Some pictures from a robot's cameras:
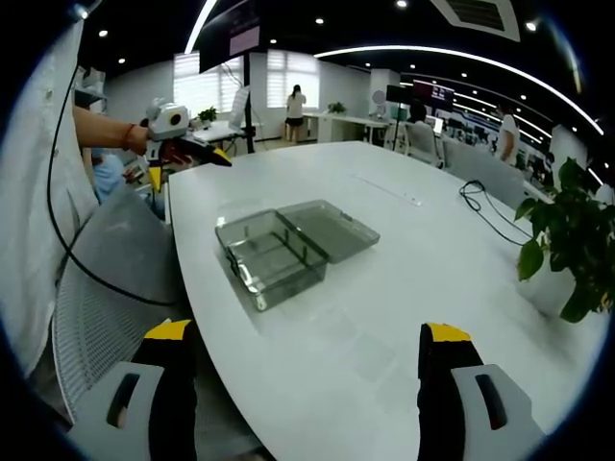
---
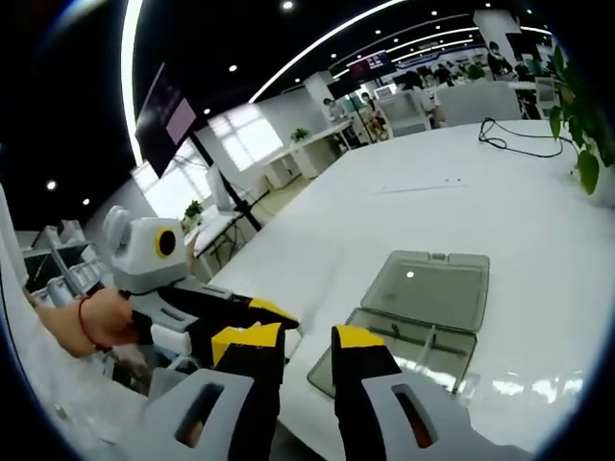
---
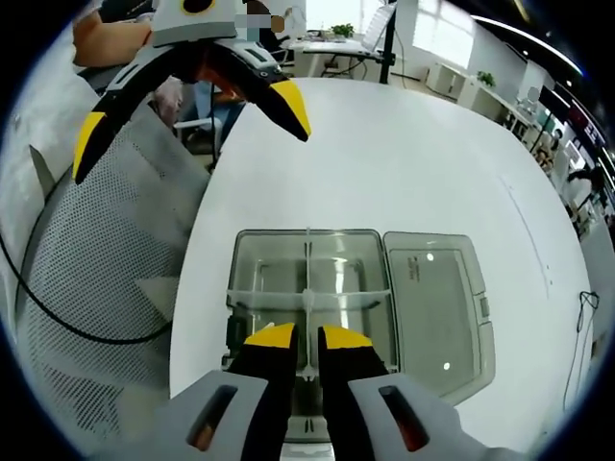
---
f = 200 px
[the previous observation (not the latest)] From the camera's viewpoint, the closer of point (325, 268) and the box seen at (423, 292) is the box seen at (423, 292).
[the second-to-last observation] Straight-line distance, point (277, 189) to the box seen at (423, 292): 503.7 cm.
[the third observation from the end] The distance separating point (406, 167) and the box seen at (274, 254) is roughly 79.3 cm.
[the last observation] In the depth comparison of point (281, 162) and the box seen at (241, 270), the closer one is the box seen at (241, 270).
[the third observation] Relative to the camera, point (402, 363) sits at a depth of 11.2 cm.
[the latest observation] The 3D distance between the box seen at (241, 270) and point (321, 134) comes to 26.0 cm.
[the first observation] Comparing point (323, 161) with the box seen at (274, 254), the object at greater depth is point (323, 161).
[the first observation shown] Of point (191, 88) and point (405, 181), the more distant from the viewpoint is point (191, 88).
